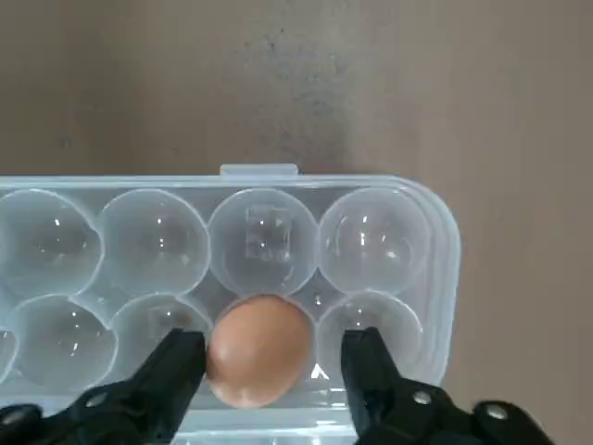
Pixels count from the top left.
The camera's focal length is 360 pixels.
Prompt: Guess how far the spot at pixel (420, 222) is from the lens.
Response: 0.15 meters.

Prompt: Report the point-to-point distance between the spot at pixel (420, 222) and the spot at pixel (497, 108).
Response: 0.07 meters.

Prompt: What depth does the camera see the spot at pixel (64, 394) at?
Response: 0.17 meters.

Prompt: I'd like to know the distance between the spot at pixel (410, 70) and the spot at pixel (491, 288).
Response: 0.12 meters.

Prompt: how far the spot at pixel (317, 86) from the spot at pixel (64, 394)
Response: 0.19 meters.

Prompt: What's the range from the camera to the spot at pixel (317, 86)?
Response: 0.17 meters.

